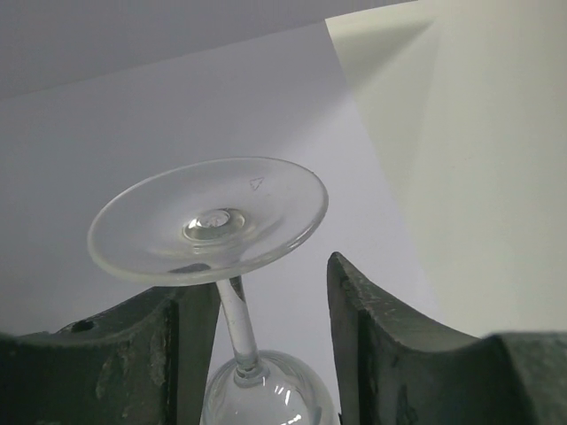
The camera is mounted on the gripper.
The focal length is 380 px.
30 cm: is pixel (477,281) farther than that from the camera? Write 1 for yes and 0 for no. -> 1
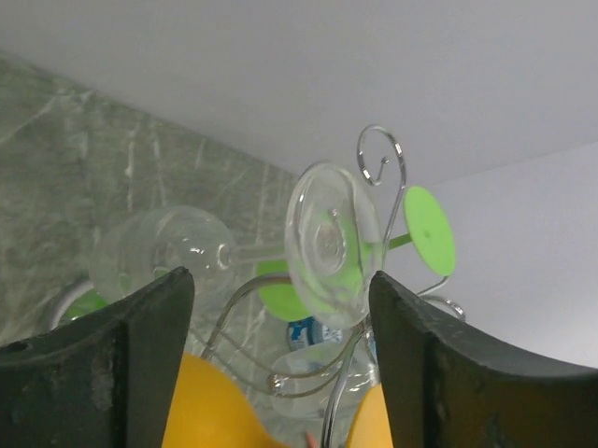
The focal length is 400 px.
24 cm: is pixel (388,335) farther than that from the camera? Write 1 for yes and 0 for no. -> 0
